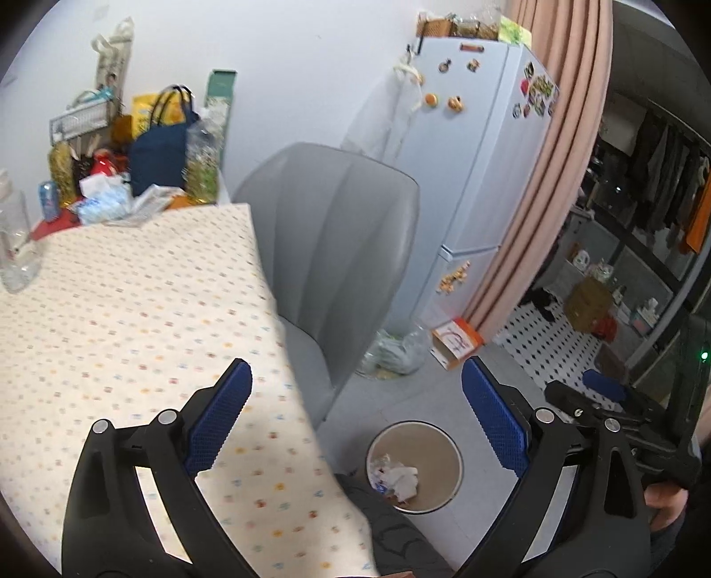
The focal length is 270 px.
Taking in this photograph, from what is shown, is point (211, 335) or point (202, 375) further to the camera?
point (211, 335)

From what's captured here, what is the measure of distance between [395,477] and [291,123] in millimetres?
1281

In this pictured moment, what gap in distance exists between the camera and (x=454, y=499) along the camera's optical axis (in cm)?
75.7

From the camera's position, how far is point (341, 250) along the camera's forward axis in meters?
0.602

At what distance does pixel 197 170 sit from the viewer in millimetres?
510

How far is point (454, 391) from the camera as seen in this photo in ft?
3.886

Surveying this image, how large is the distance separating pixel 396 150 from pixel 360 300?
2.468ft

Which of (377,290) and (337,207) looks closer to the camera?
(377,290)

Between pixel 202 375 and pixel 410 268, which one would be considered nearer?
pixel 202 375

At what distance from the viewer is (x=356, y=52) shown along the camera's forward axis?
2.653 ft

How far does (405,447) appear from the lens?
65.5cm

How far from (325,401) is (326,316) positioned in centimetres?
20.5

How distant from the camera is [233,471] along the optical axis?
18.6 cm

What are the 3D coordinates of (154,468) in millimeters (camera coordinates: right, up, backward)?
(-51, -47, -43)

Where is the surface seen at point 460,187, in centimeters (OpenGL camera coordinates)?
(37.7, 34.8, -88.5)

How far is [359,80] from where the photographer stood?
90.3 cm

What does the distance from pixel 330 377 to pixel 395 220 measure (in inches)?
15.34

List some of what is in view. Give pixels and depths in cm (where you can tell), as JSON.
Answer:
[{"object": "dotted cloth", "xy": [133, 311], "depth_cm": 28.4}, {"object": "blue bag", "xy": [160, 156], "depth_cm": 49.2}, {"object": "fridge", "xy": [471, 156], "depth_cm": 81.3}, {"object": "glass bottle", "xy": [16, 249]}]
